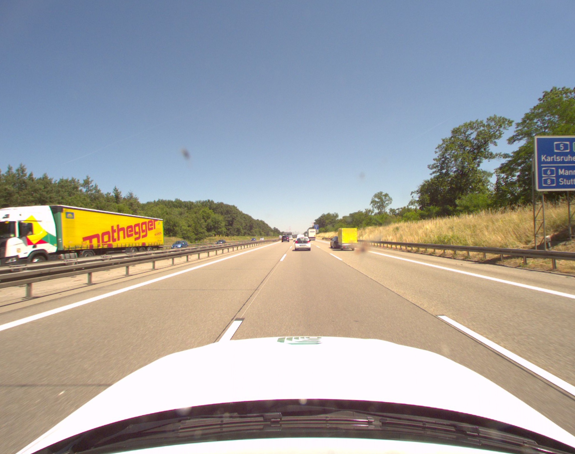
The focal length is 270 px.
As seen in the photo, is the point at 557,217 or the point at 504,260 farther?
the point at 557,217

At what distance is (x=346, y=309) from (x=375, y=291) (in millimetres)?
2108

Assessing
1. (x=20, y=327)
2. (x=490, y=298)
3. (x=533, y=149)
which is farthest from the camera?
(x=533, y=149)

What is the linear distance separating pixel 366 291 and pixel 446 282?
3157 millimetres

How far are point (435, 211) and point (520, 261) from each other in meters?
43.1

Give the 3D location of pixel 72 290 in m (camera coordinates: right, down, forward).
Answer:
(-6.39, 1.88, 8.29)

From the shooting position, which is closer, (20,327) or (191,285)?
(20,327)

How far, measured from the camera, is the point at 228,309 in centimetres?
582

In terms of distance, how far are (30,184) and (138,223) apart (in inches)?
1692

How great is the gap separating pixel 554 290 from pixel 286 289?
717 cm

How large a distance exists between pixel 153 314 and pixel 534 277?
39.1 ft

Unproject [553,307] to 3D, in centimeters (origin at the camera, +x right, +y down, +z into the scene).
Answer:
(543, 162, 533)

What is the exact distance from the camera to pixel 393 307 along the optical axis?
18.2 ft

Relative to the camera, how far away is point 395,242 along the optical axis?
1296 inches

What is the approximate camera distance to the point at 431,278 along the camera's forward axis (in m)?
9.26

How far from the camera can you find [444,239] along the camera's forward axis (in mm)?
21453

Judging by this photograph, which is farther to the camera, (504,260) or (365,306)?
(504,260)

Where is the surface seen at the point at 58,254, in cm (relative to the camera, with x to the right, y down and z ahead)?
(-1456, 177, 1779)

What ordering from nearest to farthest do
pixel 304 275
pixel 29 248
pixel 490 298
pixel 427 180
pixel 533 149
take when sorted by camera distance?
pixel 490 298
pixel 304 275
pixel 533 149
pixel 29 248
pixel 427 180

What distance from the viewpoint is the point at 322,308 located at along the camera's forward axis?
18.5 feet

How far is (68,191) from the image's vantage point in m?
59.2

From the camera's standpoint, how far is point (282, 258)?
18.7 meters

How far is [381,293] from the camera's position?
696 centimetres
